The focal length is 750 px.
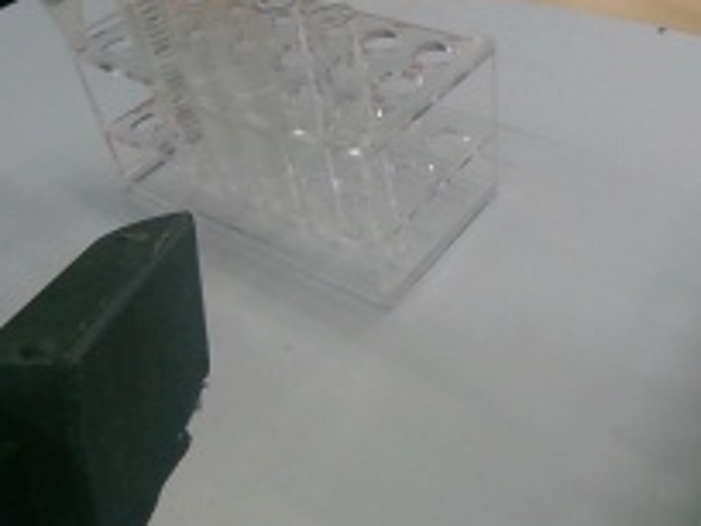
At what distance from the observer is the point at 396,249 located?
28.5 centimetres

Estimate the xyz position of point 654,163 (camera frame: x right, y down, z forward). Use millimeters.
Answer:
(135, -44, 322)

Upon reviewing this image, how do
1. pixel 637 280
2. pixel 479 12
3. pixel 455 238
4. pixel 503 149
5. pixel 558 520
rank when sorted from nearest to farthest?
pixel 558 520 < pixel 637 280 < pixel 455 238 < pixel 503 149 < pixel 479 12

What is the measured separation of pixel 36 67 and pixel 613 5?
0.363 metres

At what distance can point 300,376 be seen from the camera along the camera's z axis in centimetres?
26.4

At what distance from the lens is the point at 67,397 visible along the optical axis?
70mm

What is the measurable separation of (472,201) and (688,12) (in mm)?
259

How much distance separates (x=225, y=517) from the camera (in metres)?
0.228

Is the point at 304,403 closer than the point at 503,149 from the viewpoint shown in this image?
Yes

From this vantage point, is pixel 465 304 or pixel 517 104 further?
pixel 517 104

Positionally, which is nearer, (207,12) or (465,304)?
(207,12)

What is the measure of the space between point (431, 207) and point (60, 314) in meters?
0.233

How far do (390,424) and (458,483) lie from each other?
0.101 feet

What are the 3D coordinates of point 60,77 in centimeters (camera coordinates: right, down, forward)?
(-16.7, -10.8, 44.9)

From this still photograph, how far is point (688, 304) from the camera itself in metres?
0.261

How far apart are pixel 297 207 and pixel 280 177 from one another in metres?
0.014

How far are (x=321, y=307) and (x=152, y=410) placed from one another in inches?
7.91

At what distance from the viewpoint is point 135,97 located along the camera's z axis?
16.66 inches

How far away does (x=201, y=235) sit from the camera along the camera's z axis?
1.071 feet

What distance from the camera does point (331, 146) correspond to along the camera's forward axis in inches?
9.62

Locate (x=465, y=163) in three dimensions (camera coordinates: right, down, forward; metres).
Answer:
(0.046, -0.039, 0.292)

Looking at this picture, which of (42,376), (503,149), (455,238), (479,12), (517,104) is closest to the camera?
(42,376)

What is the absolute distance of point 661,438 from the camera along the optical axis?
0.225m
